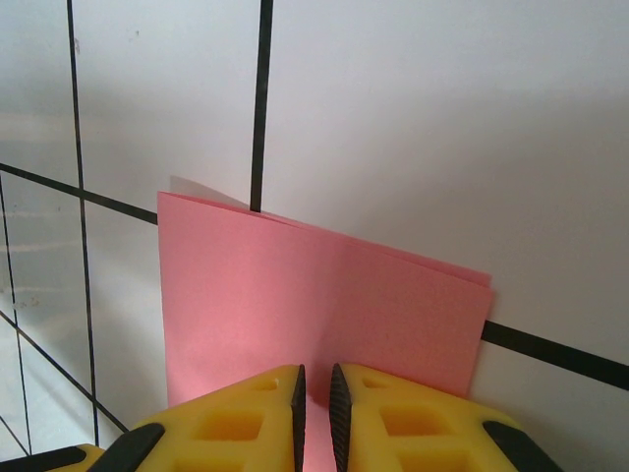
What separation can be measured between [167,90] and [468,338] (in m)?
0.10

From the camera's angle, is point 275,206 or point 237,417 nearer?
point 237,417

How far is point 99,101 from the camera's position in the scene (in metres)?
0.14

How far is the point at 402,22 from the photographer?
71 mm

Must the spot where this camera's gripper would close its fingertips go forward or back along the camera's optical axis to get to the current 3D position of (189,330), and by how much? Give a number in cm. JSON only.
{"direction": "forward", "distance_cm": 3.0}

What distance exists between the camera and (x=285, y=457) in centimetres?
5.9

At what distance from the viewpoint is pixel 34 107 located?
173mm

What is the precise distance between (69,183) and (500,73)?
0.554ft

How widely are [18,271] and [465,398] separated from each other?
24.9 cm

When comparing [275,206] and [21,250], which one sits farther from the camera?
[21,250]

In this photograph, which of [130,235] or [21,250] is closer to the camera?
[130,235]

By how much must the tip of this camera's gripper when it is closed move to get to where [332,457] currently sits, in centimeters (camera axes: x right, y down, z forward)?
(0.3, 2.0, 0.4)

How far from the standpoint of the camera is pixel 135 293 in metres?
0.14

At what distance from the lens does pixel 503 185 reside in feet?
0.22

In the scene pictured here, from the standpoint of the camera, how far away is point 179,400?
0.13 meters

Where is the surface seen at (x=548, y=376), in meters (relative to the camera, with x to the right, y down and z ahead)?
(0.040, 0.023, 0.066)

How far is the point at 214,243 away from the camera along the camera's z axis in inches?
4.32

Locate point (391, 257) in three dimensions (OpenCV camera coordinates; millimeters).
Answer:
(16, 3, 79)

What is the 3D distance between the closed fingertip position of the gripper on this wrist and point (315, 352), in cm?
0.8

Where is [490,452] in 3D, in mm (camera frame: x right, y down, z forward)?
(25, 30, 55)

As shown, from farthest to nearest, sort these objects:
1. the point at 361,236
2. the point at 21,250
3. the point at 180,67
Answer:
the point at 21,250, the point at 180,67, the point at 361,236

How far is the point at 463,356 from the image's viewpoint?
0.07 m

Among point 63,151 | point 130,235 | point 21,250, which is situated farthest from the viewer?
point 21,250

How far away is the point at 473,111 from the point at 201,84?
0.240ft

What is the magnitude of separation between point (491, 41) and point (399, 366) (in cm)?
6.3

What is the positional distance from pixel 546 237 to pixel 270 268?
0.06m

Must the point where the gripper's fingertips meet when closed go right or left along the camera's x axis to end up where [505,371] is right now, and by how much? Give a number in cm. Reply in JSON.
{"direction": "right", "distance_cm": 3.3}
